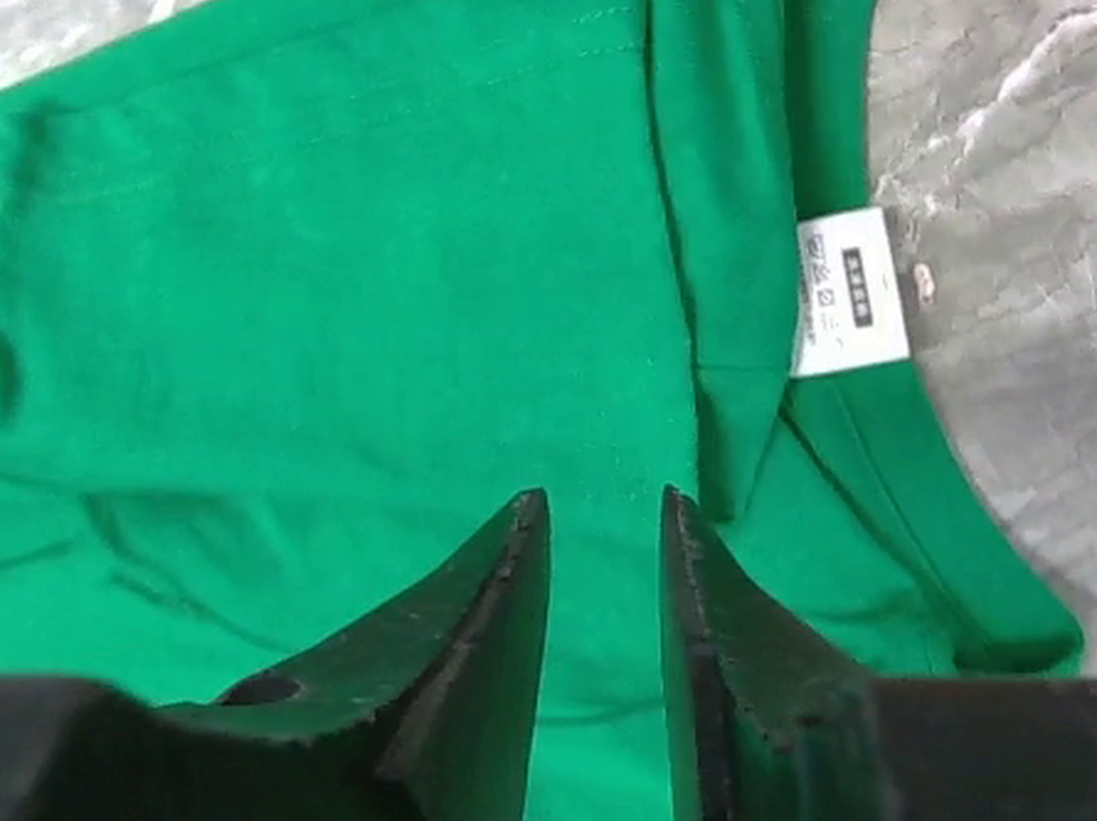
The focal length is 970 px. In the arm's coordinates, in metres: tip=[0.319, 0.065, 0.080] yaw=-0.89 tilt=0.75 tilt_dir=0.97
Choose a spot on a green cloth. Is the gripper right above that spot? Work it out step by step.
Green cloth: at (410, 235)
Spot straight below the gripper: (685, 440)
Offset right in the image ≈ -0.064 m
Offset up in the image ≈ 0.043 m
Image right, in the arm's axes = (cos(yaw), sin(yaw)) = (cos(-0.89), sin(-0.89)) = (0.629, -0.777)
Image up, in the arm's axes = (-sin(yaw), cos(yaw)) = (0.777, 0.629)
Move = offset right × image right + offset up × image up = -0.064 × (0.629, -0.777) + 0.043 × (0.777, 0.629) = (-0.007, 0.077) m
Goal = tip + move = (0.319, 0.065) + (-0.007, 0.077) = (0.312, 0.142) m
Length of the move = √((-0.007)² + 0.077²) = 0.077 m
Lined up (within 0.02 m)? 0.077 ≥ 0.02, so no
